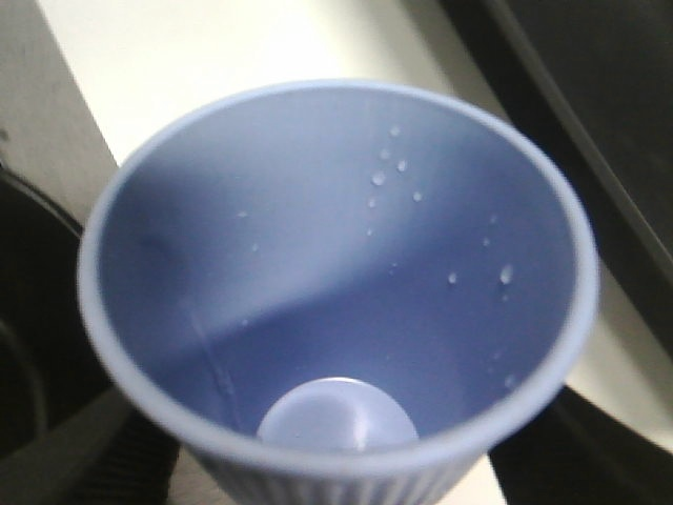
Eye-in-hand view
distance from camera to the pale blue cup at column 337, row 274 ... 158mm
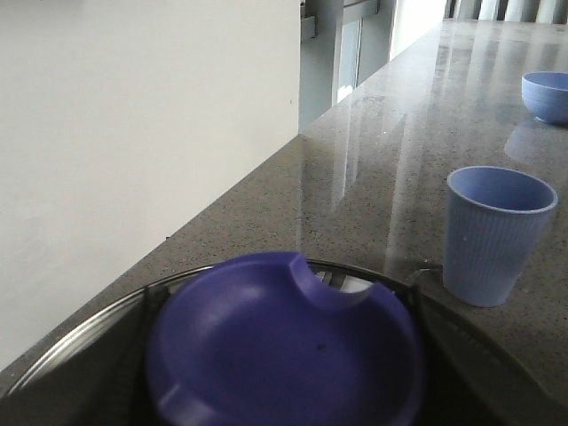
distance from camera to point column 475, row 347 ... 78mm
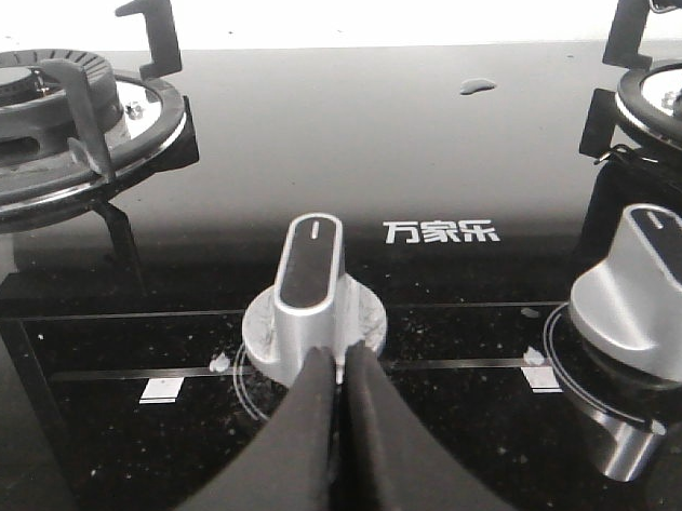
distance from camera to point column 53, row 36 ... 522mm
